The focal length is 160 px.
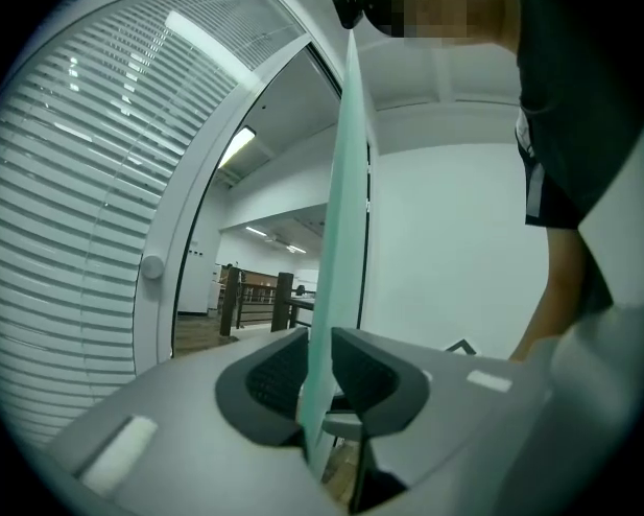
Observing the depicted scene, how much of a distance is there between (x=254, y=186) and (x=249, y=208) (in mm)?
427

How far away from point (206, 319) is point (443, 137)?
4.357 m

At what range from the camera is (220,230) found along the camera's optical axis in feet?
9.311

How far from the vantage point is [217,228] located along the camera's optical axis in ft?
9.740

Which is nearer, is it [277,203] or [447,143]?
[447,143]

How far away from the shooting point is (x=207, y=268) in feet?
9.232

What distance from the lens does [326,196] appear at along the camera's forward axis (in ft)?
5.030

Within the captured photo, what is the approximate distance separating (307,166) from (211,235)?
247.2 cm

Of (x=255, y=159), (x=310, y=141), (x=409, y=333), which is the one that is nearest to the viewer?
(x=409, y=333)

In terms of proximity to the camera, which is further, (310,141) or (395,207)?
(310,141)

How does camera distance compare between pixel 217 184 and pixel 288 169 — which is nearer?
pixel 288 169

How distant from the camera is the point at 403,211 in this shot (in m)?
0.931

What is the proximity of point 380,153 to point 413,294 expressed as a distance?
1098 mm

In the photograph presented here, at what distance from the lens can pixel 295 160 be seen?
1930mm

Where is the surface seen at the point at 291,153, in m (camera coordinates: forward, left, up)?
(2.023, 0.446, 1.537)

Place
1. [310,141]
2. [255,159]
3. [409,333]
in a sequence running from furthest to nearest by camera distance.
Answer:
[255,159] → [310,141] → [409,333]

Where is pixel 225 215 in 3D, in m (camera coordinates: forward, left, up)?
(2.767, 1.894, 0.826)

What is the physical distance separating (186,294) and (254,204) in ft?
7.211

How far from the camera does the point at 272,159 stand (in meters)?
2.257

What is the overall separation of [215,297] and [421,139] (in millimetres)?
3971

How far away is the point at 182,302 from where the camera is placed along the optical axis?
237.3 cm

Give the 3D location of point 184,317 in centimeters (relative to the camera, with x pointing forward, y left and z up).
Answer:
(238.2, 265.6, -116.0)

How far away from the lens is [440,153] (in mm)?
848
